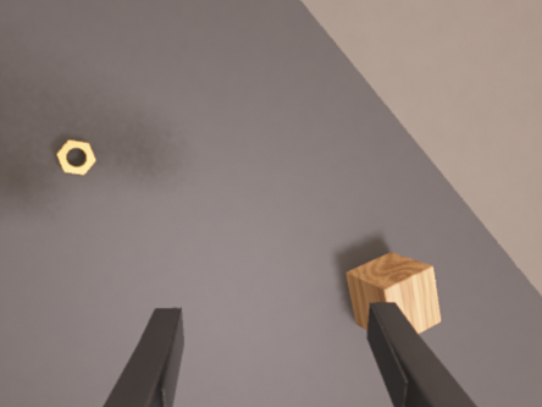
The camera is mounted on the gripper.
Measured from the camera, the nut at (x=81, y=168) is 24.2cm away.
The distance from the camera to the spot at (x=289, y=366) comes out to 32.8cm.
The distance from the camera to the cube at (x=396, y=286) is 30.6cm.
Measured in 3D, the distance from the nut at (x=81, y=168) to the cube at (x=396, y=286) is 20.3cm.
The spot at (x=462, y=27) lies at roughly 135.8cm from the camera.
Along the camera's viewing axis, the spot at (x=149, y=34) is 25.7cm out.
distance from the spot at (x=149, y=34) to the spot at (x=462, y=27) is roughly 132.4cm
